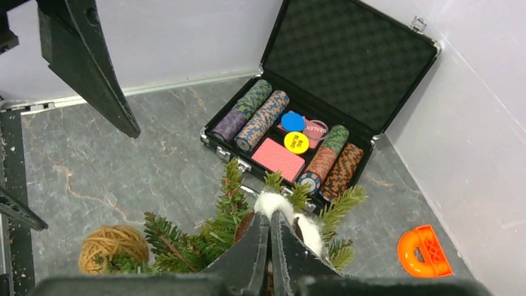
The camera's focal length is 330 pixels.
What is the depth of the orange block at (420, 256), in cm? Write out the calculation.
Actual size: about 8.4 cm
Endpoints: (402, 266), (441, 247)
Size in pixels = sqrt((441 - 402)^2 + (266 - 247)^2) = 43 px
Depth = focal length * actual size / size in pixels = 330 * 8.4 / 43 = 64.5 cm
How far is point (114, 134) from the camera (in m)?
0.603
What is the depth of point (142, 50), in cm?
64.9
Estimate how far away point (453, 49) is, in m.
0.553
